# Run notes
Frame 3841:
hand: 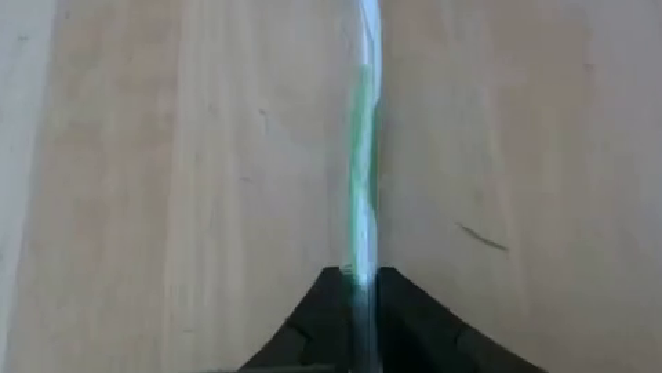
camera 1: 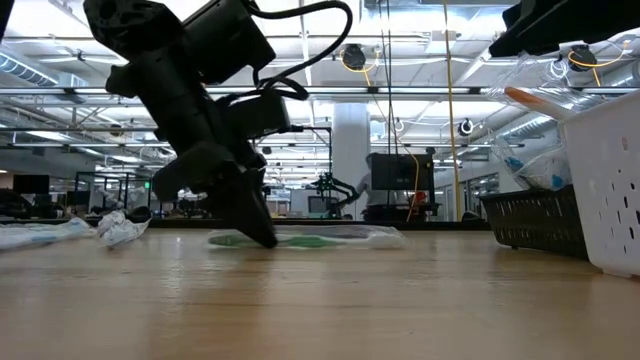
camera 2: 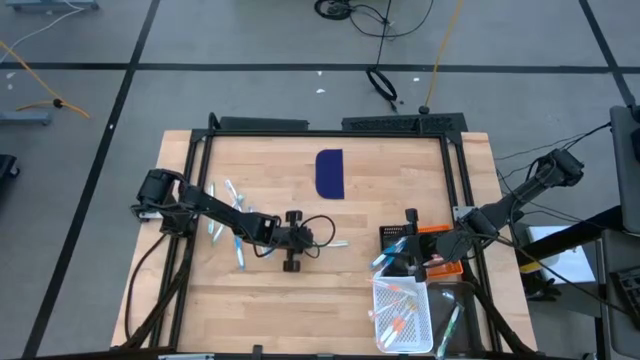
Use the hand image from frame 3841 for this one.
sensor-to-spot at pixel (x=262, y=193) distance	121 mm
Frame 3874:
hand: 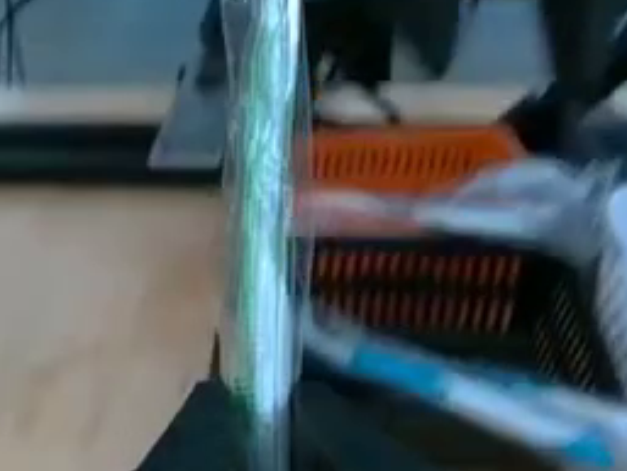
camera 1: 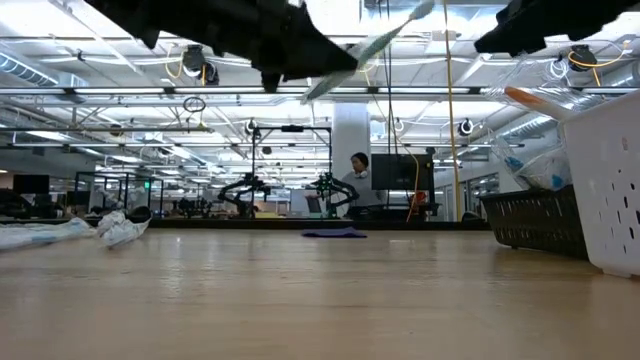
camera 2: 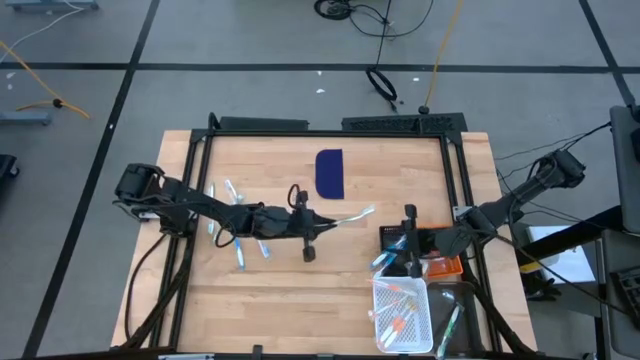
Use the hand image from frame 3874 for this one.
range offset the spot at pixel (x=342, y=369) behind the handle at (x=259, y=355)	237 mm
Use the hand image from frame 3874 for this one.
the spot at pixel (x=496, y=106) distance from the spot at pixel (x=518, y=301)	290 mm
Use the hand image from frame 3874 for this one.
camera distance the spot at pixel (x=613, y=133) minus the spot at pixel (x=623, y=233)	205 mm
